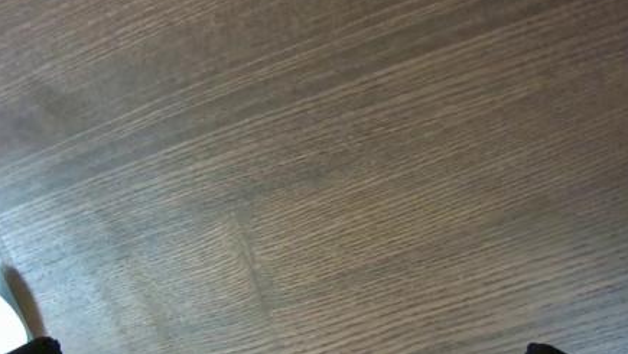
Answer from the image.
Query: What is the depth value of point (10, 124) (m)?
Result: That's 0.259 m.
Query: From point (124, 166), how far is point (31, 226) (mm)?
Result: They're about 67 mm apart.
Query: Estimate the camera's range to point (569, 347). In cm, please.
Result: 22.9 cm, roughly.
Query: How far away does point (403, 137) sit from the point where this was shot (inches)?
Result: Approximately 9.4 in.
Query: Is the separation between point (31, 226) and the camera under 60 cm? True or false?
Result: True
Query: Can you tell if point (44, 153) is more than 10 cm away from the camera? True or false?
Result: True
